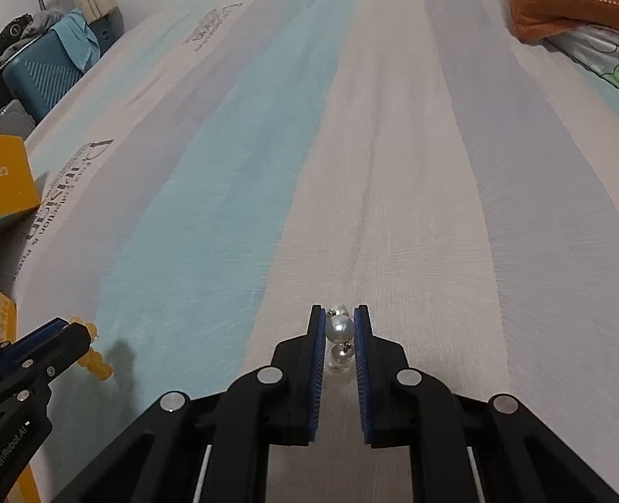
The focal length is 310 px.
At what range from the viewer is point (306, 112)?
0.32 m

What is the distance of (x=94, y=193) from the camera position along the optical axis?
317mm

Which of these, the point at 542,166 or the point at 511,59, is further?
the point at 511,59

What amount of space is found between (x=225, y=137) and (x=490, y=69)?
0.38 metres

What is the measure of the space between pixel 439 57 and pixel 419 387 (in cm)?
47.3

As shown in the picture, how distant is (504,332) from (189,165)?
0.32m

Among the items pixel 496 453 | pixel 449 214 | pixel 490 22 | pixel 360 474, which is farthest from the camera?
pixel 490 22

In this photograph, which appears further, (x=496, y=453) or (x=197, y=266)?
(x=197, y=266)

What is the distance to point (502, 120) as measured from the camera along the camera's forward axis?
0.27 meters

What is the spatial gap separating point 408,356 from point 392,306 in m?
0.03

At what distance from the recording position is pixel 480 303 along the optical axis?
0.17 metres

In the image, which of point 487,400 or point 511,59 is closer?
point 487,400

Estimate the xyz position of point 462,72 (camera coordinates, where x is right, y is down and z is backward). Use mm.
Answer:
(205, -247, -342)

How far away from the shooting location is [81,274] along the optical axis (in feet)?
0.80

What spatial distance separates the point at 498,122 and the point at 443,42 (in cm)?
24.8

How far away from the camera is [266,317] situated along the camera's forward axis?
190 millimetres

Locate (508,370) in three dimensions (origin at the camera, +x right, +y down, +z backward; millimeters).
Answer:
(110, 69, -141)

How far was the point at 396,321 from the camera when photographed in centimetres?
17.3

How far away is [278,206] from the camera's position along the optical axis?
0.801 ft

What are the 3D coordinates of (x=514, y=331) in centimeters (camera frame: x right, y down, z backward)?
(12.0, 5.0, -15.3)

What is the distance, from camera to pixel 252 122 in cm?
32.9

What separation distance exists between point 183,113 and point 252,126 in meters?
0.14

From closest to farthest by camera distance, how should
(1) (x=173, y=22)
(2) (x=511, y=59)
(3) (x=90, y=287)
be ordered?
(3) (x=90, y=287) < (2) (x=511, y=59) < (1) (x=173, y=22)
